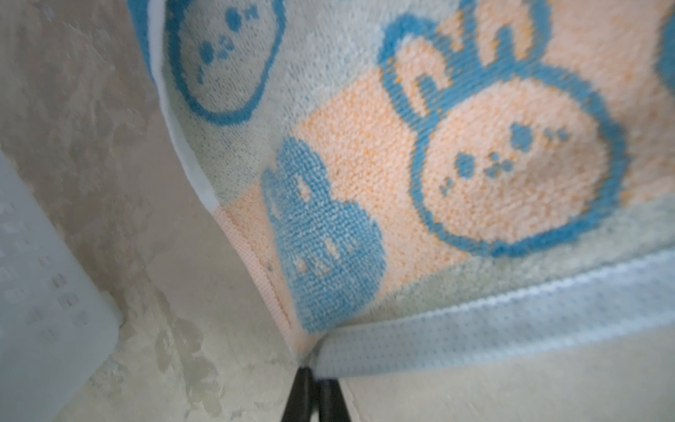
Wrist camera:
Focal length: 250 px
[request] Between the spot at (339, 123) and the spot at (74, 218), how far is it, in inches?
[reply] 6.3 in.
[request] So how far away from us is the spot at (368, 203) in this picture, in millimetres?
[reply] 81 mm.
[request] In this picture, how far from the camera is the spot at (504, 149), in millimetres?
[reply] 68 mm.
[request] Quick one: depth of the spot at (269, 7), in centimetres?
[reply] 7.6 cm.
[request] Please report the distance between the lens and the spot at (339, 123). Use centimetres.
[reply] 7.6 cm.
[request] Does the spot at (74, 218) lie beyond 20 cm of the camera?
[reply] No.
